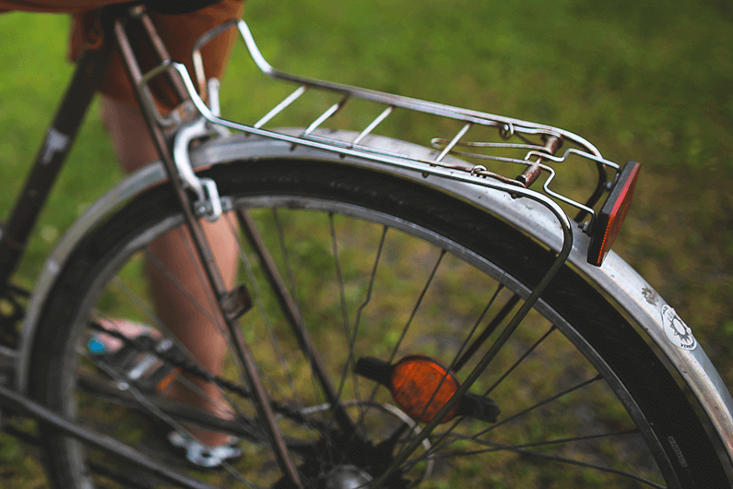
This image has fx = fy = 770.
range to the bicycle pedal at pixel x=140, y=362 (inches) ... 30.4
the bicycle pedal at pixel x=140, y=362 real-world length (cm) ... 9.3
